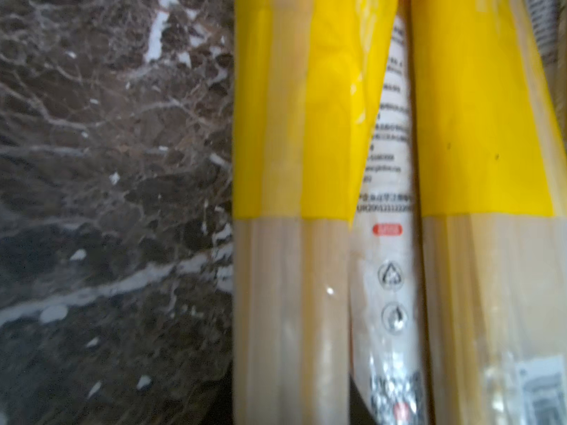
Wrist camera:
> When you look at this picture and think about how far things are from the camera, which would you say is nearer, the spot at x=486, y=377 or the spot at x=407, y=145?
Going with the spot at x=486, y=377.
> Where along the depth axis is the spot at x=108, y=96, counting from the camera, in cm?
It's 10 cm away.
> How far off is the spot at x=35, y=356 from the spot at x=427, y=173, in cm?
I get 16 cm.
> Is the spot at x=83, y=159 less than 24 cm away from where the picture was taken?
yes
